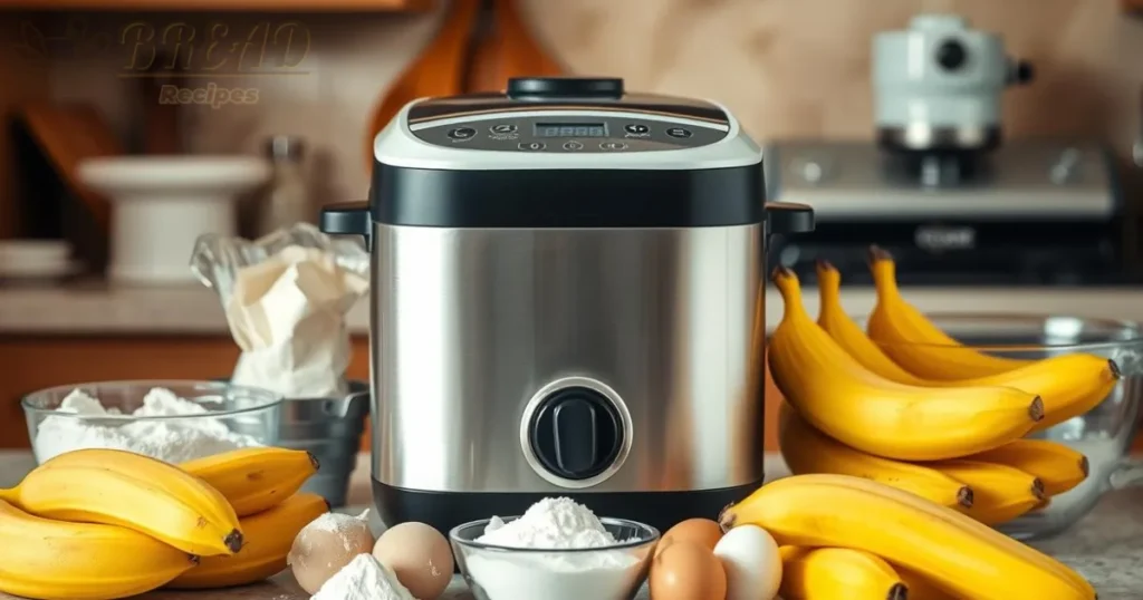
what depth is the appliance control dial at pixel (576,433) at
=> 4.7 ft.
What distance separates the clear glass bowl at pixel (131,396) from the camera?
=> 5.2 ft.
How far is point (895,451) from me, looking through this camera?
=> 4.8 ft.
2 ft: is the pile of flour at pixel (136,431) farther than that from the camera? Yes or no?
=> Yes.
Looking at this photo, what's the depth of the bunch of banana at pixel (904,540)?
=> 4.3 ft.
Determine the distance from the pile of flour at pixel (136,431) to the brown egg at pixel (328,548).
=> 0.6 ft.
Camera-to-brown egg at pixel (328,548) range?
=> 4.4 ft.
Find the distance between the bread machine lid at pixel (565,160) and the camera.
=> 4.7 ft.
